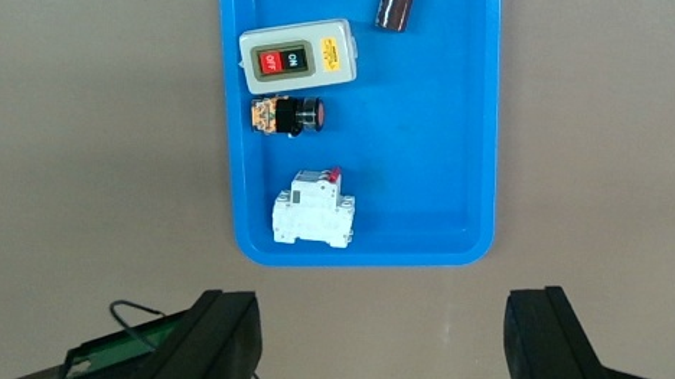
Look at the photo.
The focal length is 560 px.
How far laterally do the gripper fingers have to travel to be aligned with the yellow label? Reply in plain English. Should be 7.1 cm left.
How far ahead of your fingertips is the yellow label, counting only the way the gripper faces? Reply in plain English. 35.3 cm more.
